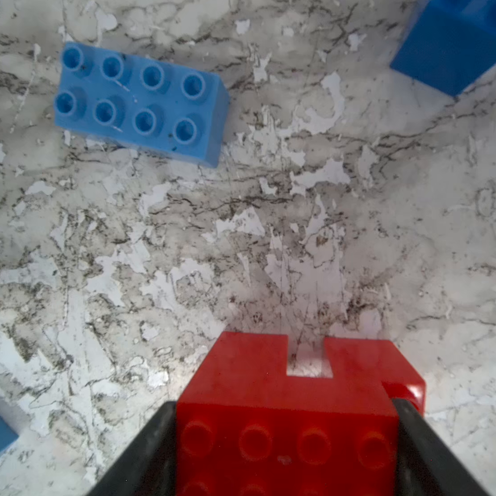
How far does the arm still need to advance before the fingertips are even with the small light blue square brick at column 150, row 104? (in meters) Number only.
0.067
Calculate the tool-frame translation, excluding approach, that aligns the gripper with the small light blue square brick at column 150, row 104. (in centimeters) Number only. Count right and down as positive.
(-5.1, -8.3)
